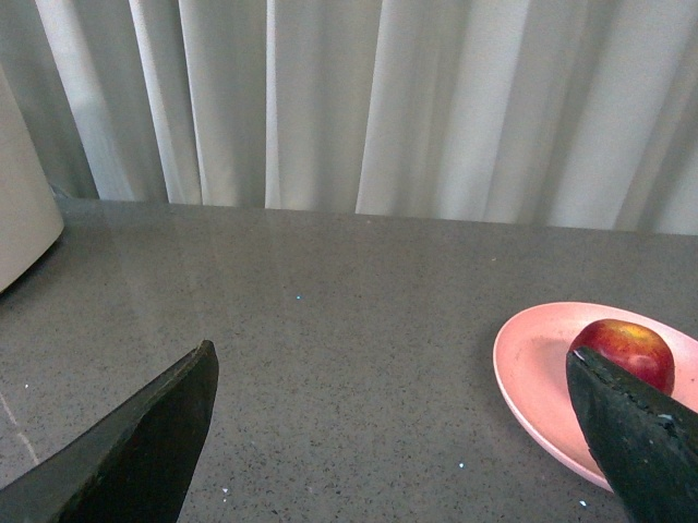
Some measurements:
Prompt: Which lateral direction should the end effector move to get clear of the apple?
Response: Left

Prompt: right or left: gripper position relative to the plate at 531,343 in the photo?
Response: Left

